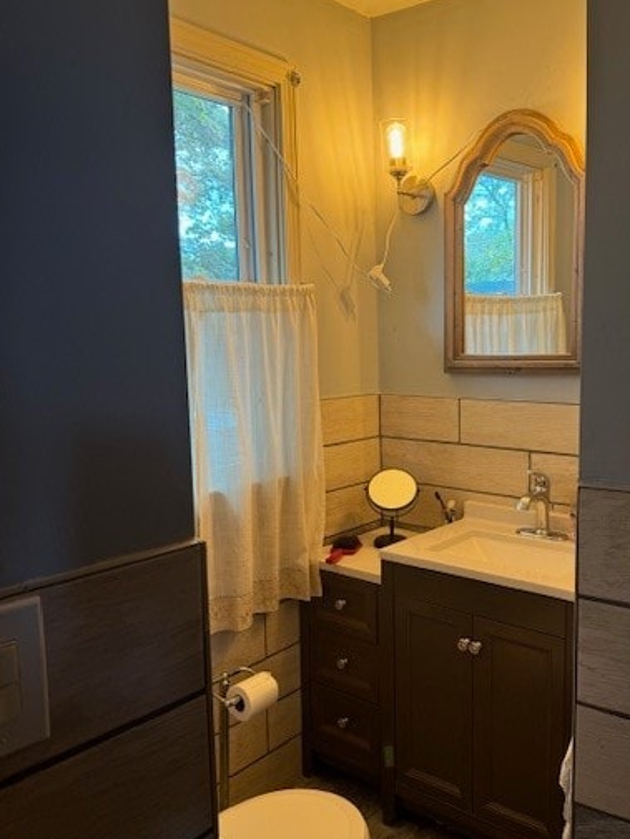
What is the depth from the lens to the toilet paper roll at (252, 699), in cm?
180.7
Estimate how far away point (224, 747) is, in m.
1.843
